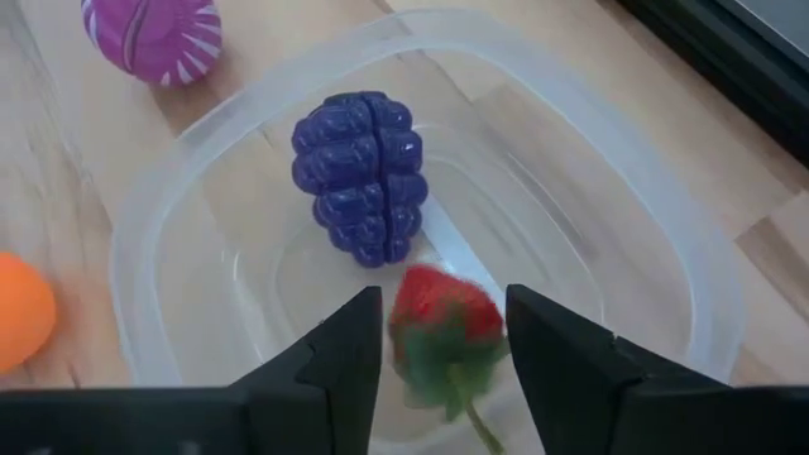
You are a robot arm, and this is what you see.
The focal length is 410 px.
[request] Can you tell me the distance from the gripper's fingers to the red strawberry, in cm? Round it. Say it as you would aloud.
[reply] One centimetre.
